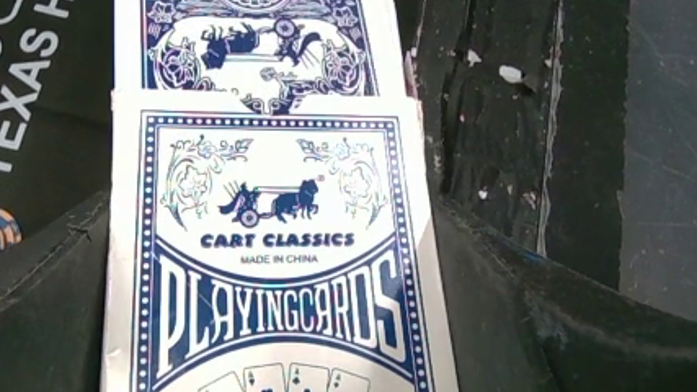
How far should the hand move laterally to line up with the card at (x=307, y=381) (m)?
0.006 m right.
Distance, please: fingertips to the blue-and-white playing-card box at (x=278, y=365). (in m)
0.042 m.
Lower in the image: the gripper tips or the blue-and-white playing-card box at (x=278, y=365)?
The blue-and-white playing-card box at (x=278, y=365).
